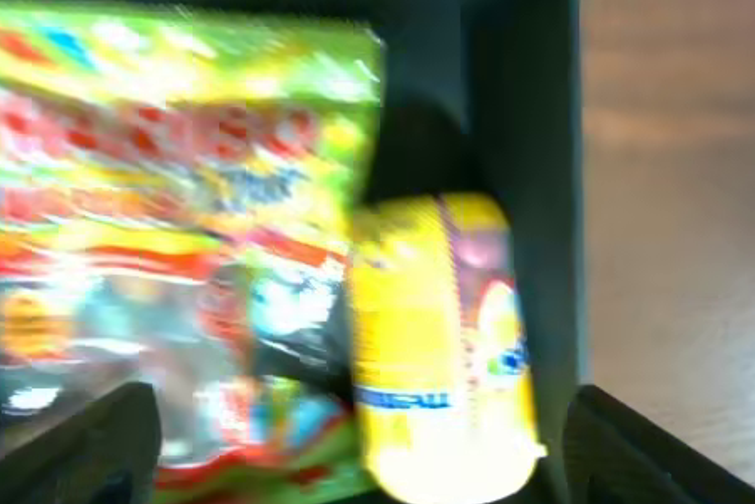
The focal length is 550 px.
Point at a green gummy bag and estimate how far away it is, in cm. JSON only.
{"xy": [153, 238], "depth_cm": 16.8}
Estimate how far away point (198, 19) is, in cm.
16.7
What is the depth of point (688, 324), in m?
0.25
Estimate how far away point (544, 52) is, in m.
0.15
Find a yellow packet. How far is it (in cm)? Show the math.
Position in the image: (446, 345)
Opposite edges: (353, 362), (524, 340)
Size in pixels = sqrt((524 - 353)^2 + (362 - 340)^2) = 172 px
Real size: about 5.3 cm
Distance = focal length * real size / size in pixels = 550 * 5.3 / 172 = 16.9 cm
